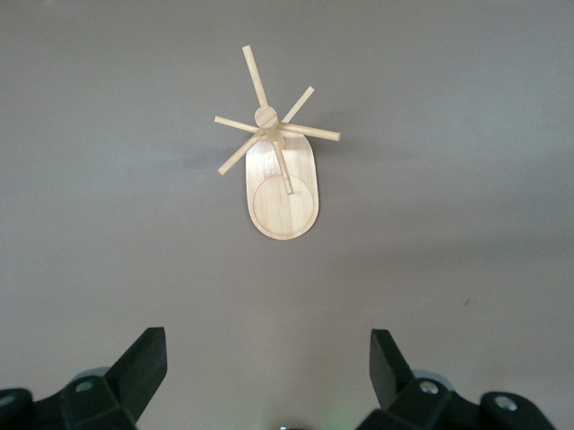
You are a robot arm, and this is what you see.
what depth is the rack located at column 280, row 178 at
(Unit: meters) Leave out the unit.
0.674
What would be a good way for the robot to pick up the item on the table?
Gently, by its central post
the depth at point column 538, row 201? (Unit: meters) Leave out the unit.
0.681
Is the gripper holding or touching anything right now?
No, the gripper's fingers are open and empty.
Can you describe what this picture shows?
A light wooden stand with a rounded base and several pegs sticking out of its post sits on a plain grey surface, with two black gripper fingers at the bottom of the view.
